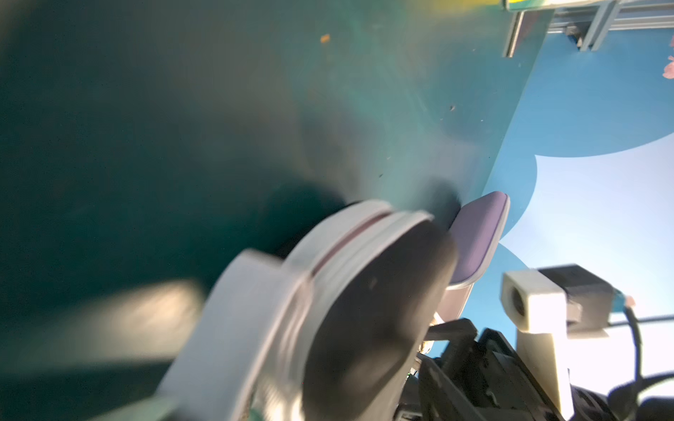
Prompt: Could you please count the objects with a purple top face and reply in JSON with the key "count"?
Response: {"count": 1}

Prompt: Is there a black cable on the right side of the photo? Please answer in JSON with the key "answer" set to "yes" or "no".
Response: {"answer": "yes"}

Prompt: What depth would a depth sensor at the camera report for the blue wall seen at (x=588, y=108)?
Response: about 0.528 m

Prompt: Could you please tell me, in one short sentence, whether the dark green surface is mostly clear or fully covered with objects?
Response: The dark green surface is mostly clear.

